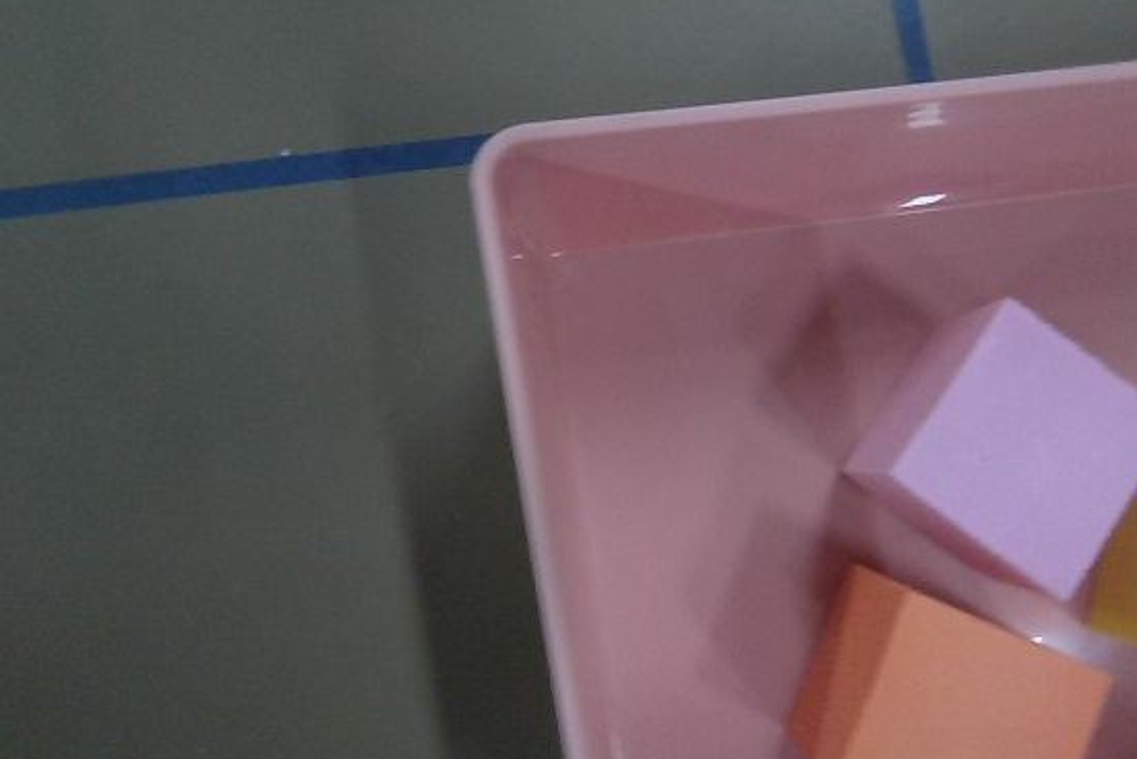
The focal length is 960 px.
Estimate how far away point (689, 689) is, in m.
0.327
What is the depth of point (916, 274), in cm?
34.3
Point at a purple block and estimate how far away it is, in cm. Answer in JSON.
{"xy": [1007, 447], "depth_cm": 28.1}
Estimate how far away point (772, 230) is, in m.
0.340
